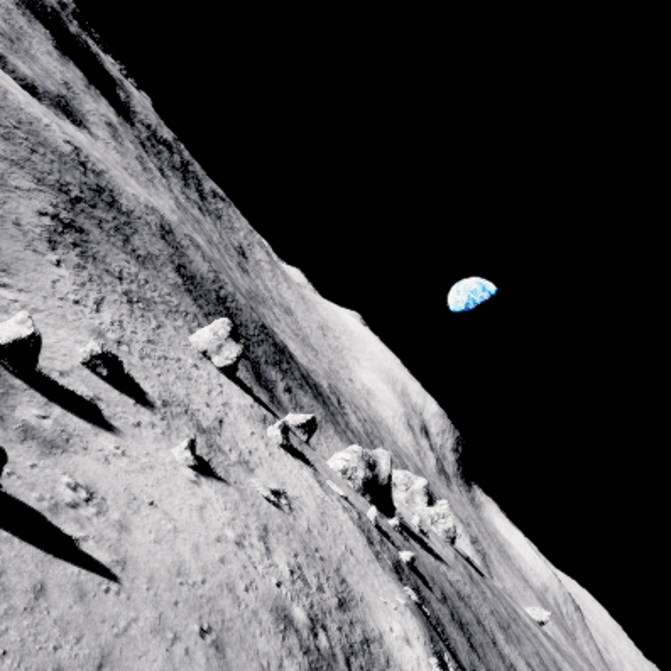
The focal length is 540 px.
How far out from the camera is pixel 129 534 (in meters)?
15.5

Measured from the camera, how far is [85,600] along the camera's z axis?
11.1 meters

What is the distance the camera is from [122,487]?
18613 millimetres

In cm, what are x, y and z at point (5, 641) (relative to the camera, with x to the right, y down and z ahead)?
(-575, 533, 856)

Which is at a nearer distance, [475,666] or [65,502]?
[65,502]

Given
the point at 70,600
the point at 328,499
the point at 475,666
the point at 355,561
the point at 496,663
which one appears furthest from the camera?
the point at 496,663

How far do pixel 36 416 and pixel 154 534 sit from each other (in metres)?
6.47

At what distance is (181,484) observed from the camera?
957 inches

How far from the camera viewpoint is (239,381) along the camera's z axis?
63.6m

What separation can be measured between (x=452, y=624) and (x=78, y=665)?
51.2 m

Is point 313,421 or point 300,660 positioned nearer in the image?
point 300,660

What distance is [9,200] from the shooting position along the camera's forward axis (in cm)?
4325

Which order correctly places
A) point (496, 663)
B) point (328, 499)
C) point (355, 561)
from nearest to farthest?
point (355, 561) < point (328, 499) < point (496, 663)

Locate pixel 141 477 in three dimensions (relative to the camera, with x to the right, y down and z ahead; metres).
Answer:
(-8.00, 5.84, 21.12)

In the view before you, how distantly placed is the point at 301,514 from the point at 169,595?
21.7 meters

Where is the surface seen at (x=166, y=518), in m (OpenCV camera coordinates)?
(-6.30, 6.79, 19.09)

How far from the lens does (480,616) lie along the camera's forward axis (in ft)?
248

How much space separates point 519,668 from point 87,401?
7265cm

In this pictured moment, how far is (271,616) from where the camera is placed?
724 inches

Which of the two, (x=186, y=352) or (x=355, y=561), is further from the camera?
(x=186, y=352)

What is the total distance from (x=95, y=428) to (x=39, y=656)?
575 inches

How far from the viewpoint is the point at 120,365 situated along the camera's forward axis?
3117 centimetres

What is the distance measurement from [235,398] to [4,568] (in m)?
43.0
